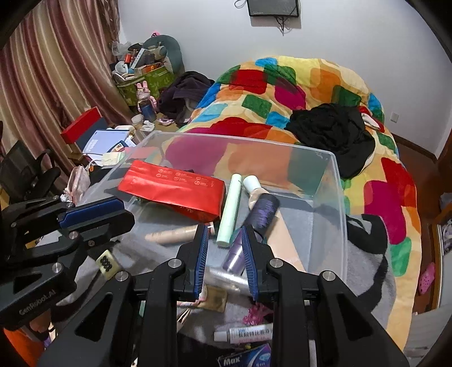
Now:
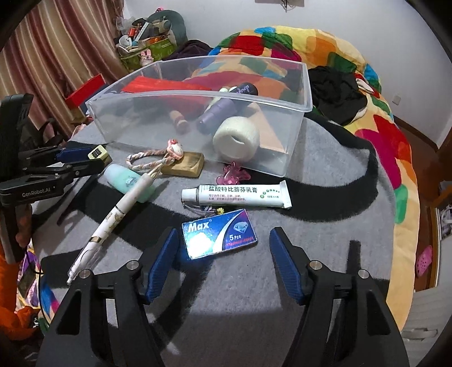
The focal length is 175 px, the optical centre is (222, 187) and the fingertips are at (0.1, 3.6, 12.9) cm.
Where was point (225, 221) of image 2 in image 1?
[252, 355]
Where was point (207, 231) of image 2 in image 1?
[239, 363]
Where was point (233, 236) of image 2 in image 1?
[259, 363]
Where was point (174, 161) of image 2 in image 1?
[200, 301]
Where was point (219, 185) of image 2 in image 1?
[246, 327]
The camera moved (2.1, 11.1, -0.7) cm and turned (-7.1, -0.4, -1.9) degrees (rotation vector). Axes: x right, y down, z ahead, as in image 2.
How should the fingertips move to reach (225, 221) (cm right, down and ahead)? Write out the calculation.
In image 1: (252, 355)
Lens distortion: too large to triangulate
Depth ~ 12.1 cm
Right of the camera = (x - centre x) * depth / focal length = (225 - 222) * 12.1 / 175 = 0.2 cm
Down from the camera = (y - centre y) * depth / focal length = (221 - 187) * 12.1 / 175 = 2.4 cm
From the fingertips = (right, down, depth) - fingertips = (0.2, 2.4, 12.1) - (0.1, 3.6, 12.9) = (0.1, -1.2, -0.8) cm
Between the fingers? maybe
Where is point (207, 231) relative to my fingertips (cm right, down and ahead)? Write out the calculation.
In image 1: (239, 363)
Lens distortion: too large to triangulate
Depth ~ 11.7 cm
Right of the camera = (x - centre x) * depth / focal length = (207 - 222) * 11.7 / 175 = -1.0 cm
Down from the camera = (y - centre y) * depth / focal length = (231 - 187) * 11.7 / 175 = 2.9 cm
From the fingertips = (right, down, depth) - fingertips = (-1.0, 2.9, 11.7) - (0.1, 3.6, 12.9) = (-1.1, -0.7, -1.2) cm
Between the fingers? yes
